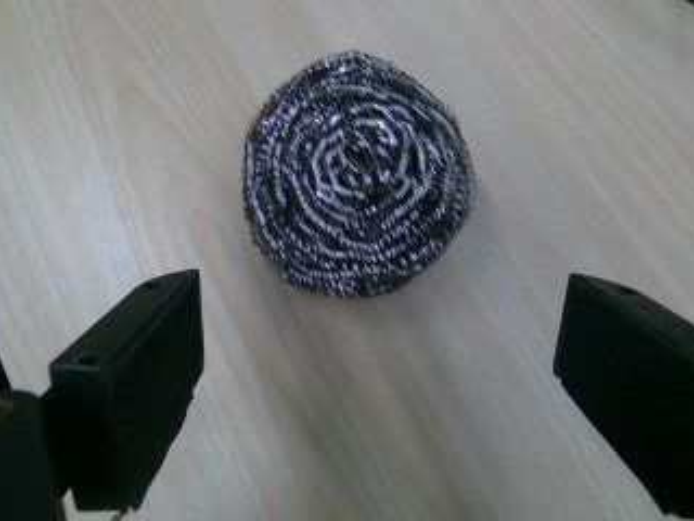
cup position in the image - Cup not visible.
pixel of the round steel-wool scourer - 358,172
